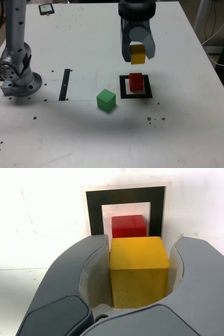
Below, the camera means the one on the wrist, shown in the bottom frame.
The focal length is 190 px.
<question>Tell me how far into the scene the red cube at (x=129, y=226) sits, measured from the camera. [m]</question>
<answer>0.213 m</answer>
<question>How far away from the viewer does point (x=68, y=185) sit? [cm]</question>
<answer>22.3 cm</answer>
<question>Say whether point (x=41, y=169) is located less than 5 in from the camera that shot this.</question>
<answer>no</answer>
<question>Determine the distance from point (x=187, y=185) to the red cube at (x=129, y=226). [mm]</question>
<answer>89 mm</answer>
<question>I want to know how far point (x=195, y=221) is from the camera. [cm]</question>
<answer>24.9 cm</answer>
